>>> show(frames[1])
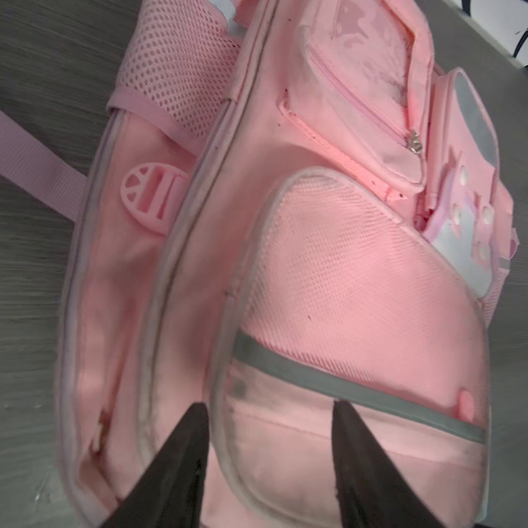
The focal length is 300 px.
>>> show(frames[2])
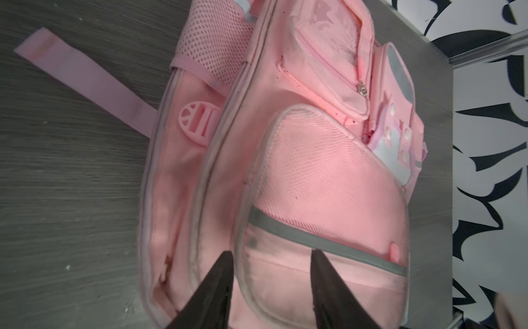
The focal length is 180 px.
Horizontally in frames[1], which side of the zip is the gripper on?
left
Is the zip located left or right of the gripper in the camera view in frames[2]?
right
